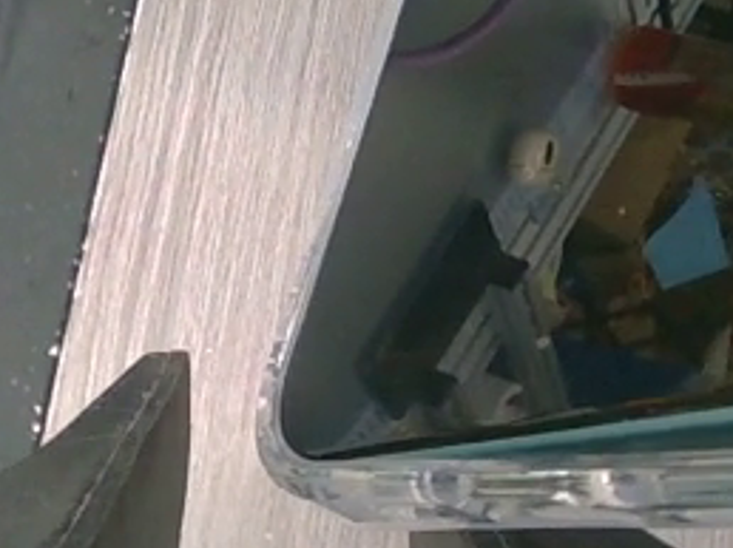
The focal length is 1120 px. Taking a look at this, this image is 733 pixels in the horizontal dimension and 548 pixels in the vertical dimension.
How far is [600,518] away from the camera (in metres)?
0.09

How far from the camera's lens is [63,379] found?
1.422ft

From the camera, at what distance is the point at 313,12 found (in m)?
0.46

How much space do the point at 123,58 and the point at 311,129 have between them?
85 mm

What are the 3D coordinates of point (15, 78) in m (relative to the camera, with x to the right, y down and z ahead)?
(-0.146, -0.081, 0.454)

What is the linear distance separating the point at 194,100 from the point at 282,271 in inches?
3.17

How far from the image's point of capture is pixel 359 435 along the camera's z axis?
0.11 metres

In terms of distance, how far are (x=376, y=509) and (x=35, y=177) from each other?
37.4cm

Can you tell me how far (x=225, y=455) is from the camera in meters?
0.43

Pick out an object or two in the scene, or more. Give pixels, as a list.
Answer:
- phone [677, 149]

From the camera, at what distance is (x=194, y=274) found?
1.452 ft

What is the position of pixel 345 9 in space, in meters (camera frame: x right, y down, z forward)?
(-0.009, -0.110, 0.464)

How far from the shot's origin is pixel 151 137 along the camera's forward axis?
45.2 centimetres

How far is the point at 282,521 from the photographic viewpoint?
1.398 ft

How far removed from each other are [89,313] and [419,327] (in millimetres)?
346
